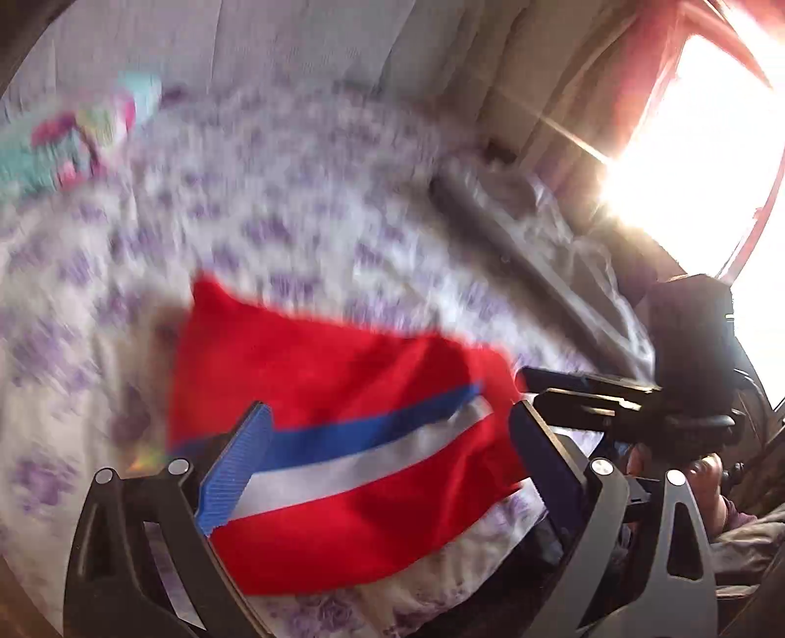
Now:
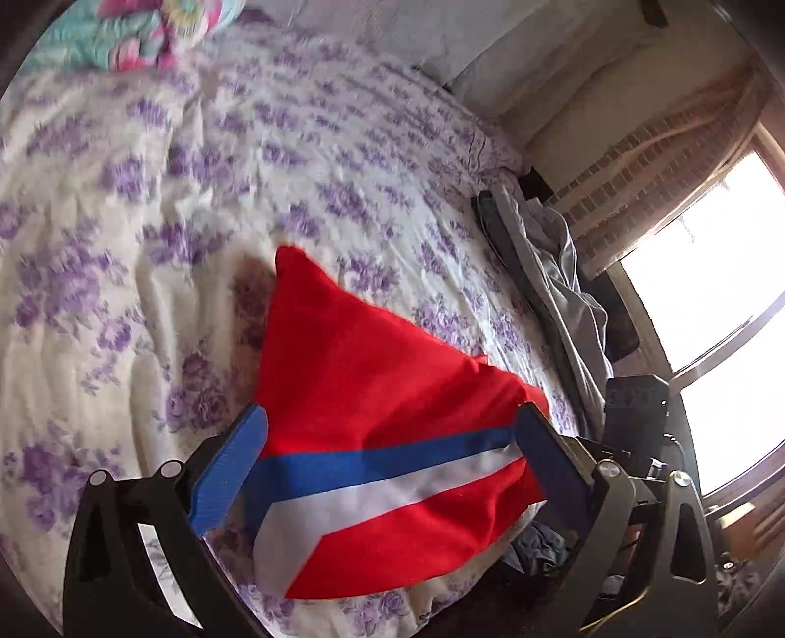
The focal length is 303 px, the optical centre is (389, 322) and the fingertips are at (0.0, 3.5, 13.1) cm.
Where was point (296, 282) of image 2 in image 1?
[200, 310]
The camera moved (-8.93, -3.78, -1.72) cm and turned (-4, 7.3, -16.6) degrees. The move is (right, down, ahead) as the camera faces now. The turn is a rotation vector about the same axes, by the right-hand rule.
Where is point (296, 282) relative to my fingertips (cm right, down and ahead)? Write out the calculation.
Same point in image 1: (200, 310)
Lens distortion: too large to triangulate
Depth by eye: about 18.4 cm
Right of the camera: about -5.9 cm
Down from the camera: about -2.5 cm
Offset = (right, down, depth) - fingertips = (-5.9, -2.5, 18.4) - (0.0, 3.5, 13.1) = (-5.9, -6.0, 5.3) cm
Between the fingers? no
